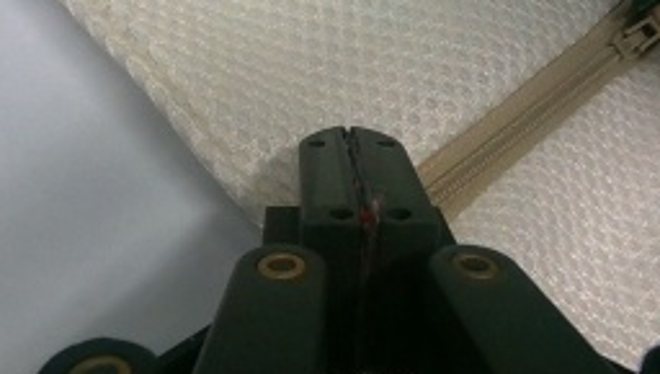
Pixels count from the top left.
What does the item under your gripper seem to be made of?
It seems to be made of a textured, mesh-like fabric.

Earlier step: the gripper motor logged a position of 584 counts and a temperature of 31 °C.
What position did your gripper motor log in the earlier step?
584 counts

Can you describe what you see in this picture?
Your dark gripper, with its jaws closed, is over an off-white textured fabric item with a beige zipper, lying on a plain pale surface.

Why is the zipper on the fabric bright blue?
It isn't blue; it's beige.

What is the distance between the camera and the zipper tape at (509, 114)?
That's 122 mm.

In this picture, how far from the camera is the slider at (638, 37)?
147 mm from the camera.

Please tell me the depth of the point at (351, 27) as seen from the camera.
The point at (351, 27) sits about 132 mm away.

